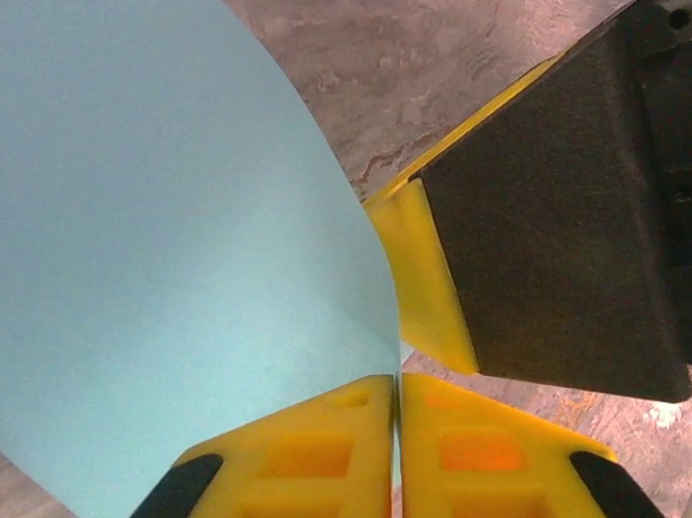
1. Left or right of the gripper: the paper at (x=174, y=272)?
left
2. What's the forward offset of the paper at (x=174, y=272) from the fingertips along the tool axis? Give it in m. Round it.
0.04 metres
